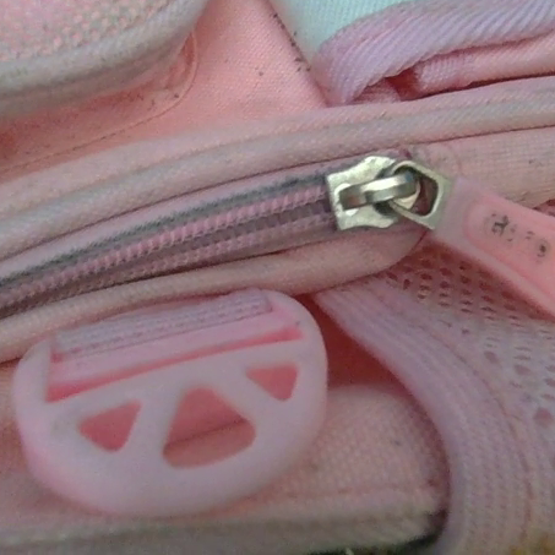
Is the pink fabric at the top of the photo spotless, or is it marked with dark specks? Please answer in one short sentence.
The pink fabric is marked with dark specks.
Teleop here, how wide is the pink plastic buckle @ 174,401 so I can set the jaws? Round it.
Around 0.03 meters.
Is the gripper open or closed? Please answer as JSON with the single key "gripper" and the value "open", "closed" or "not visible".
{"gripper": "not visible"}
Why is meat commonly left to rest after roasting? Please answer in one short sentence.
Resting helps the meat retain its juices when it is carved.
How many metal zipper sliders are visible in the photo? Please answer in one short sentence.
There is one metal zipper slider visible.
